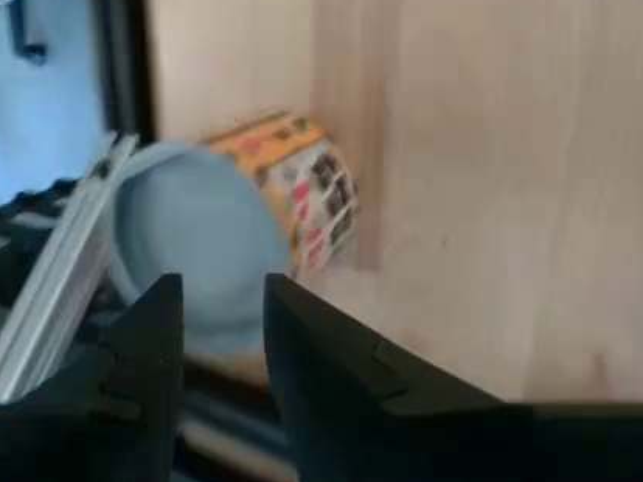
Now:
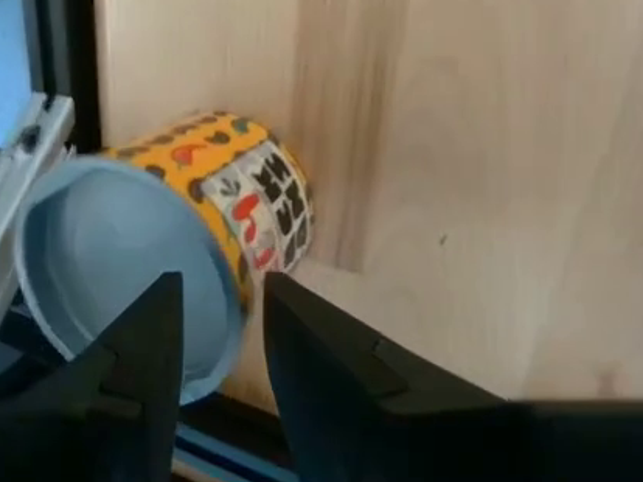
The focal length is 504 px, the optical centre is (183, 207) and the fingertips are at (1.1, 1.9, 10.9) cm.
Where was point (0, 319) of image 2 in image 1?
[78, 322]
